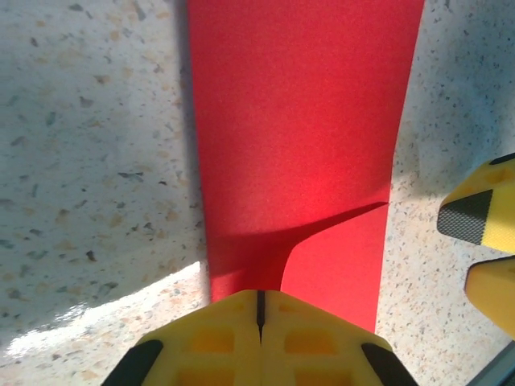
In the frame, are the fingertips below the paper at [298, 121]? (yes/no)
yes
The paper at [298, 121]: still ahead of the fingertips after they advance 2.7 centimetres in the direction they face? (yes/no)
yes
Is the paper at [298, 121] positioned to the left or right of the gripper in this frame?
right
